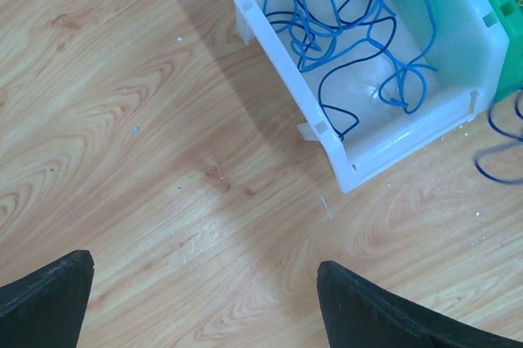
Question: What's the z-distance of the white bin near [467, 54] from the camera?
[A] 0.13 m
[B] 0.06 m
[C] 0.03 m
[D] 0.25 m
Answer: D

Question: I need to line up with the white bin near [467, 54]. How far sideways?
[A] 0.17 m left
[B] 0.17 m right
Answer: B

